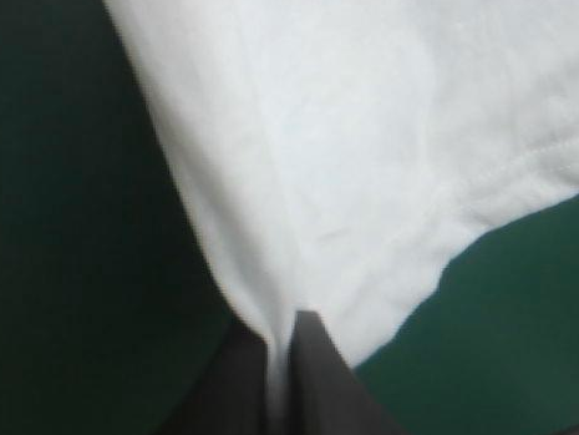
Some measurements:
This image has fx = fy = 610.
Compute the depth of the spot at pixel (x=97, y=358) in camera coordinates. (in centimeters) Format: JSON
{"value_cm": 16.2}
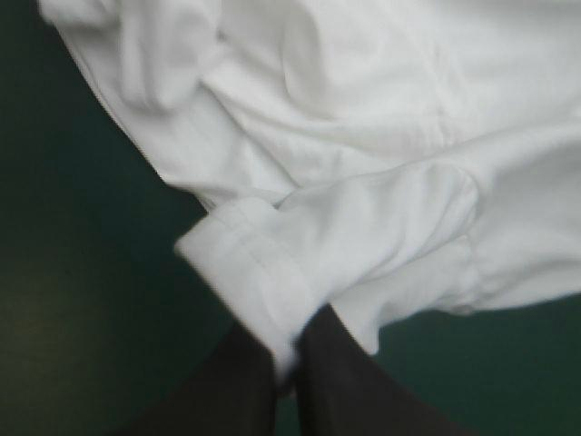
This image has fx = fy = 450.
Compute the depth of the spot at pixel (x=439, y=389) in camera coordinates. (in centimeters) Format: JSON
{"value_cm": 27.9}
